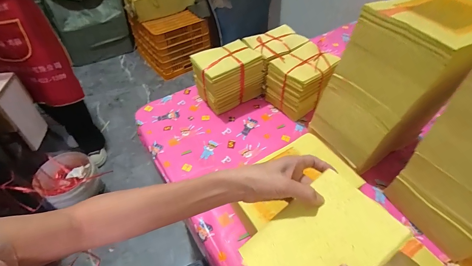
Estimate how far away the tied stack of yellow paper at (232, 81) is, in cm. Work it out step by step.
Edges: (196, 85), (264, 62)
Physical size ≈ 20.5 cm
Apparent size = √((264 - 196)² + (85 - 62)²) = 72 px
Focal length ≈ 260 px
Depth = focal length · physical size / apparent size = 260 · 20.5 / 72 = 74.0 cm
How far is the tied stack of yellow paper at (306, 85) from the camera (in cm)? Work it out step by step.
Edges: (313, 43), (278, 109)
Physical size ≈ 20.8 cm
Apparent size = √((313 - 278)² + (109 - 43)²) = 75 px
Depth = focal length · physical size / apparent size = 260 · 20.8 / 75 = 72.1 cm
